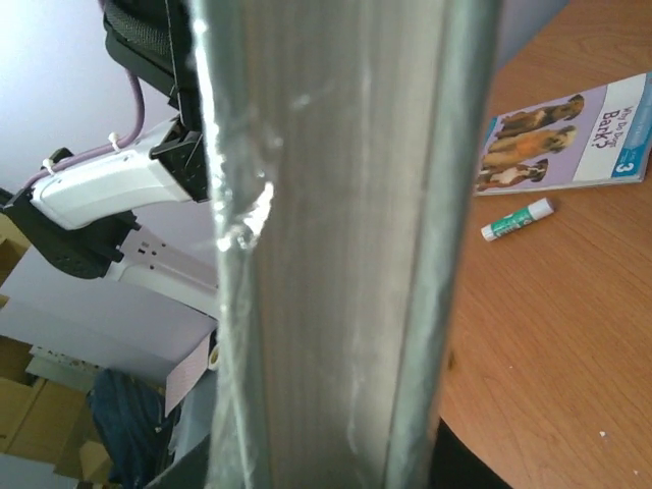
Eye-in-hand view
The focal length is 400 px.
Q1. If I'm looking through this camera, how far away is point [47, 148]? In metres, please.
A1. 0.680 metres.

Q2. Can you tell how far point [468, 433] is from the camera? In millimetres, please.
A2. I'd estimate 395 millimetres.

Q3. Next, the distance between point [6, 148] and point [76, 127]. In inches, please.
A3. Somewhere around 4.9 inches.

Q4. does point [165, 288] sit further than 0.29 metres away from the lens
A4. yes

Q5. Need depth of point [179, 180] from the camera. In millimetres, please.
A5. Approximately 329 millimetres.

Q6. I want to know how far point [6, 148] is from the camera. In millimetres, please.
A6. Around 670 millimetres.

